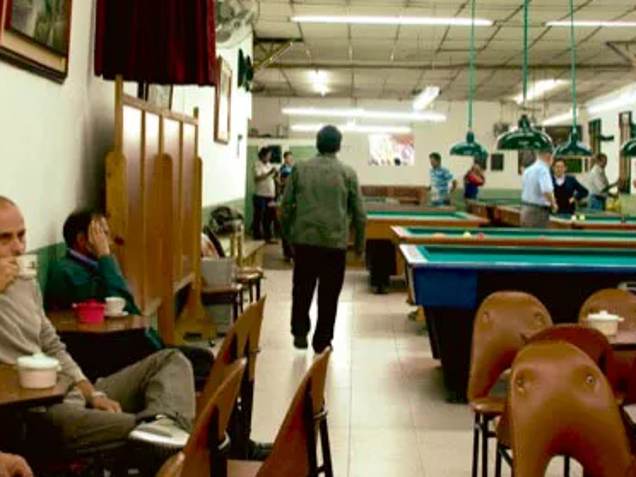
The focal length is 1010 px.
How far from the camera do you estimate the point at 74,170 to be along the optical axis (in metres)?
5.60

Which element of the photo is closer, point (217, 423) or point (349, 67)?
point (217, 423)

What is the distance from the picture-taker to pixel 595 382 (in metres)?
3.23

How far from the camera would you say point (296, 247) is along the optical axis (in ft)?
26.4

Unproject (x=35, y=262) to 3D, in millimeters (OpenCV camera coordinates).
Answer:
(-980, 82, 3491)

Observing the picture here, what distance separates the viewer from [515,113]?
25837mm

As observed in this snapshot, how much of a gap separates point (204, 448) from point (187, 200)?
5.06m

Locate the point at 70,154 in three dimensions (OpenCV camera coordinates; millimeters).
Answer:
(-1358, -461, 5499)

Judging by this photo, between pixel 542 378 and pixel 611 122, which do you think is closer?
pixel 542 378

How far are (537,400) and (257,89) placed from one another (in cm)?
2163

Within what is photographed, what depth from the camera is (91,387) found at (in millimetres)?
3854

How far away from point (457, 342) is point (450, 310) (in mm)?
213

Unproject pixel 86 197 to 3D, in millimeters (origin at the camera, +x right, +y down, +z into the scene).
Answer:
(-1355, -241, 5874)

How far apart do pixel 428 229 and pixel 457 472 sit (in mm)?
5245

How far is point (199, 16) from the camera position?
18.6 ft

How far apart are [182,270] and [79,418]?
13.6ft

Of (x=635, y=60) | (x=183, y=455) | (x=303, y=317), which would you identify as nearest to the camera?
(x=183, y=455)

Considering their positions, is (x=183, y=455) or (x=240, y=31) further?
(x=240, y=31)

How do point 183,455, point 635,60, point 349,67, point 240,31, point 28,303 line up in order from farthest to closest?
1. point 349,67
2. point 635,60
3. point 240,31
4. point 28,303
5. point 183,455

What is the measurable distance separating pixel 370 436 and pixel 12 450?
270cm

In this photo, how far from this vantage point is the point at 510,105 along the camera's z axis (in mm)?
25753

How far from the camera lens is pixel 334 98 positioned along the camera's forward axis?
25733 millimetres

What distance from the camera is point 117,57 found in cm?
570
